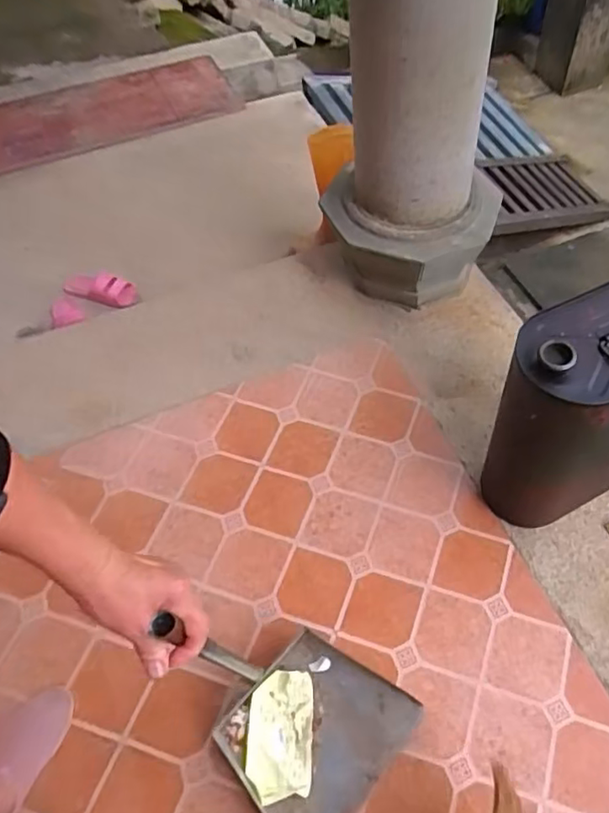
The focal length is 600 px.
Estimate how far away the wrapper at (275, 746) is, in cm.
100.5
